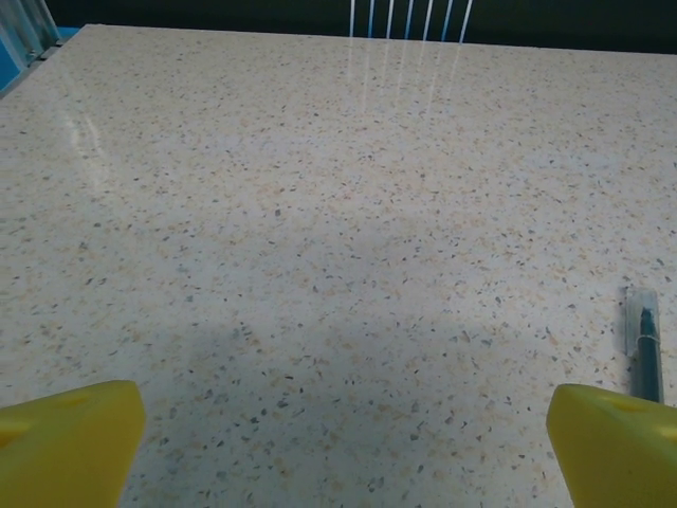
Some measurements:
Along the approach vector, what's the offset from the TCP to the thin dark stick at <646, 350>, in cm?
7.8 cm
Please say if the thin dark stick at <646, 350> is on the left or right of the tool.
right
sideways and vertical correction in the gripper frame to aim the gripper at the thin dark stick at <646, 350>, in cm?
right 13.5 cm and down 4.9 cm
